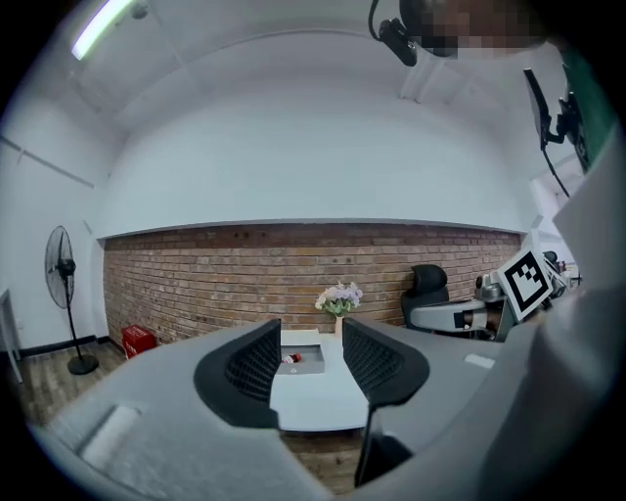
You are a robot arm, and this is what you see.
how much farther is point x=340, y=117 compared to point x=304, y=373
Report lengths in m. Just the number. 0.413
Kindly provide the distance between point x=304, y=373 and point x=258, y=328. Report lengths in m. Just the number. 0.573
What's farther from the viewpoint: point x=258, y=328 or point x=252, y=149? point x=252, y=149
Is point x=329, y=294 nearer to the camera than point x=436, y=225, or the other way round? point x=329, y=294
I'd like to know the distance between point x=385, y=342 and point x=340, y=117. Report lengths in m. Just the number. 1.337
